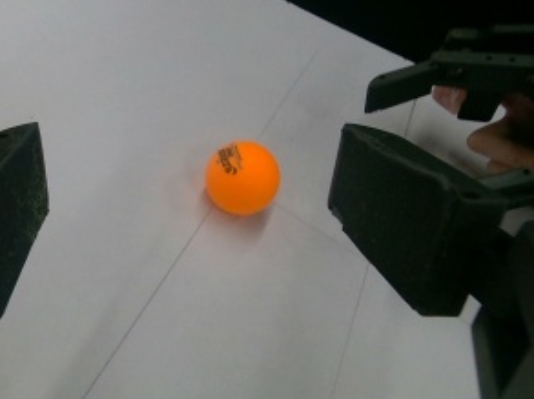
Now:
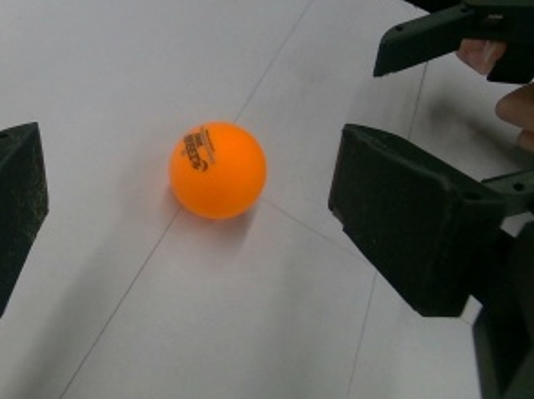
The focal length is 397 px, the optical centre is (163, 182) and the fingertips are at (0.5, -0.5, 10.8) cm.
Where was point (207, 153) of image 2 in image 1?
[236, 161]
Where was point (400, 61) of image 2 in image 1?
[384, 101]
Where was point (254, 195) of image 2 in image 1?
[270, 197]
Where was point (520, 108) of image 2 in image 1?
[485, 141]
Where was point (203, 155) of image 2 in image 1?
[233, 163]
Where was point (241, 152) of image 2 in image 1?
[261, 162]
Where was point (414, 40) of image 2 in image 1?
[394, 86]
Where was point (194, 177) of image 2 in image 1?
[225, 180]
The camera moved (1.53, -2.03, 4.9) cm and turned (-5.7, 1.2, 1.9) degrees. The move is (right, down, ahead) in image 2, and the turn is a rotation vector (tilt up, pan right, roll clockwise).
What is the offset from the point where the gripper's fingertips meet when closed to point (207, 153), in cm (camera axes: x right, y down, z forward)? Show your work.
Match in image 1: (236, 161)
Lens distortion: small
Corrected for the turn = (236, 161) rotated by (5.7, -1.2, -1.9) degrees = (227, 119)
Shift in y = 119 - 153 = -34 px
Pixels from centre = 119 - 182 = -63 px
Depth = (focal length × move down - pixels from centre × move ahead) / shift = (397 × (-2.03) - (-63) × 4.9) / (-34) = (-805.91 - (-308.7)) / (-34) = -497.21 / (-34) = 14.6 cm
Right of the camera = (x - centre x) × depth / focal length = (207 - 163) × 14.6 / 397 = 1.6 cm
Down from the camera = (y - centre y) × depth / focal length = (153 - 182) × 14.6 / 397 = -1.1 cm
Offset = (right, down, depth) - fingertips = (1.6, -1.1, 14.6) - (0.5, -0.5, 10.8) = (1.1, -0.6, 3.8) cm
Would closing now pinch that exact spot? no
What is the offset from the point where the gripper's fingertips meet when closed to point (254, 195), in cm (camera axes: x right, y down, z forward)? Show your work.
Match in image 1: (270, 197)
Lens distortion: small
Corrected for the turn = (270, 197) rotated by (5.7, -1.2, -1.9) degrees = (261, 154)
Shift in y = 154 - 195 = -41 px
Pixels from centre = 154 - 182 = -28 px
Depth = (focal length × move down - pixels from centre × move ahead) / shift = (397 × (-2.03) - (-28) × 4.9) / (-41) = (-805.91 - (-137.2)) / (-41) = -668.71 / (-41) = 16.3 cm
Right of the camera = (x - centre x) × depth / focal length = (254 - 163) × 16.3 / 397 = 3.7 cm
Down from the camera = (y - centre y) × depth / focal length = (195 - 182) × 16.3 / 397 = 0.5 cm
Offset = (right, down, depth) - fingertips = (3.7, 0.5, 16.3) - (0.5, -0.5, 10.8) = (3.2, 1.0, 5.5) cm
Would closing now pinch that exact spot? no
